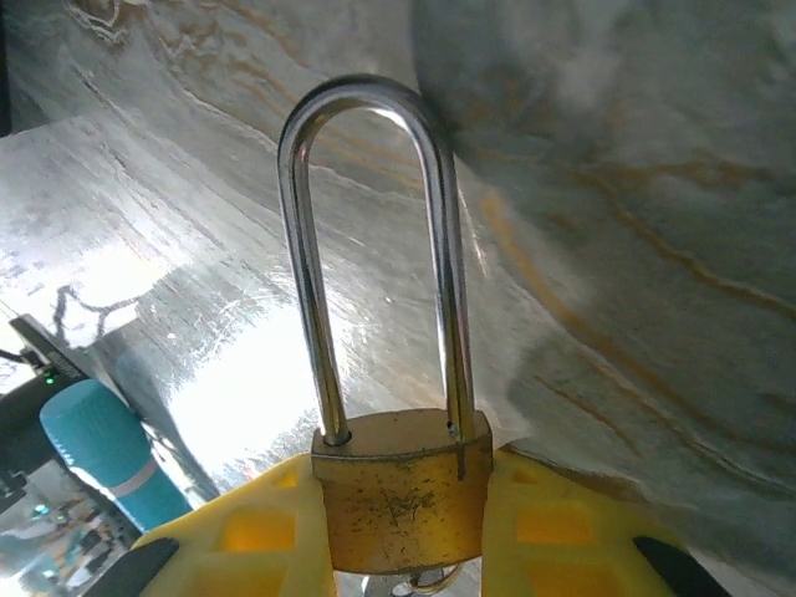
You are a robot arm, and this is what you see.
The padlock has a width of 0.026 m.
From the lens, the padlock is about 0.077 m away.
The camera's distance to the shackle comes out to 0.059 m.
